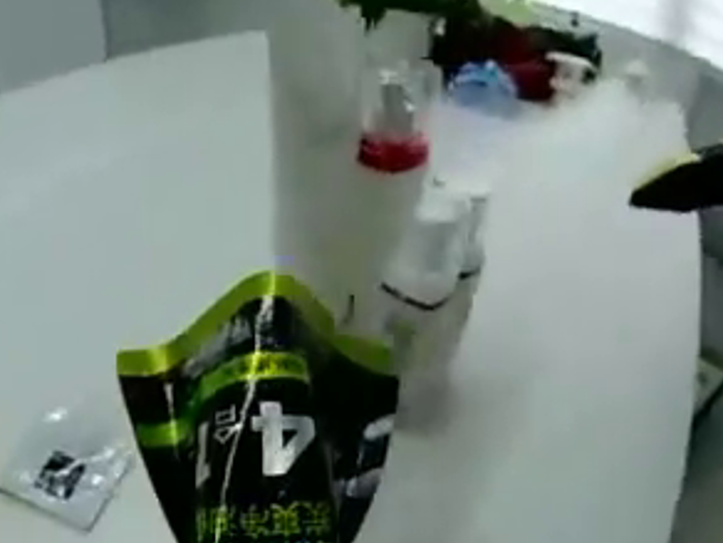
* **the point at x=55, y=318/the point at x=417, y=340 closer to camera:** the point at x=417, y=340
* **depth of the point at x=365, y=385:** 139 mm
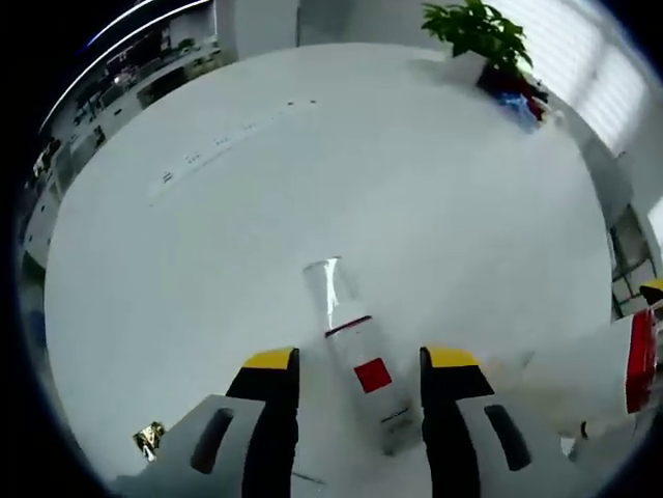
* **the point at x=358, y=269/the point at x=466, y=176 closer to camera:** the point at x=358, y=269
* **depth of the point at x=521, y=143:** 320 mm
